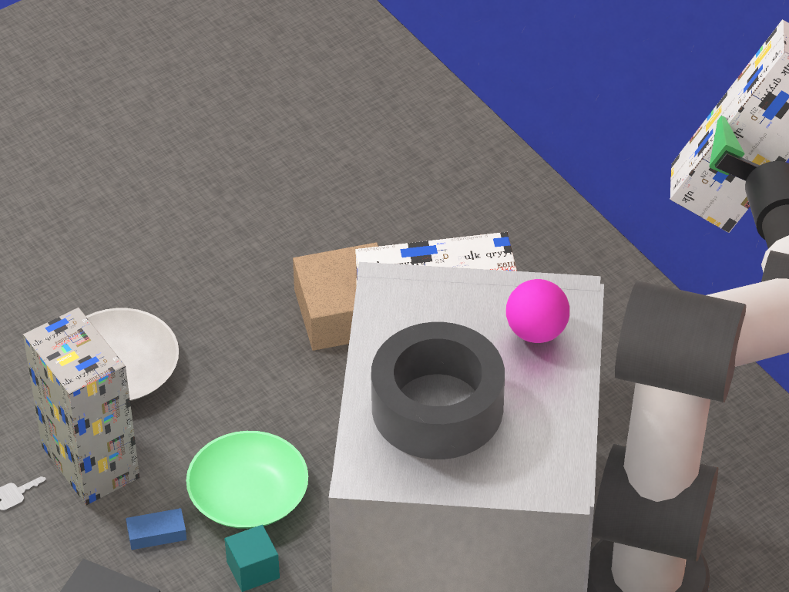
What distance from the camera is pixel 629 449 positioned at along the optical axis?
239.4cm

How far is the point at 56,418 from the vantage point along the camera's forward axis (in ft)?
8.44

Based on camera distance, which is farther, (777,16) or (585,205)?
(777,16)

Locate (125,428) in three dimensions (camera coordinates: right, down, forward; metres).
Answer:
(-0.263, 0.130, 2.579)

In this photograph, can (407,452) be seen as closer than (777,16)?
Yes

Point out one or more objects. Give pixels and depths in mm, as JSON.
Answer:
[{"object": "box", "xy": [82, 405], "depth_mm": 2516}]

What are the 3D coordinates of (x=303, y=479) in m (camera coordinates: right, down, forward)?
(-0.090, 0.182, 2.613)

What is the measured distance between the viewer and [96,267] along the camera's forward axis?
283.7 centimetres

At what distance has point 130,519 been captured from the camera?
2590 mm

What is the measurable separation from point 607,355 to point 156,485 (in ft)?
1.61

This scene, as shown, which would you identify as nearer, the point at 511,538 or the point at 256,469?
the point at 511,538

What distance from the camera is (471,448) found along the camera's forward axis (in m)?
2.26

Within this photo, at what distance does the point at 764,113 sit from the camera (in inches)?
103.92

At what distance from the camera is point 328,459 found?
2.66 metres

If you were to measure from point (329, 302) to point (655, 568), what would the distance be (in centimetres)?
47.9

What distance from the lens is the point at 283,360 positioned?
9.014 ft

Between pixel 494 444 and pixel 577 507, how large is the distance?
0.318ft

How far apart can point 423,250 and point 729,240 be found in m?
1.50
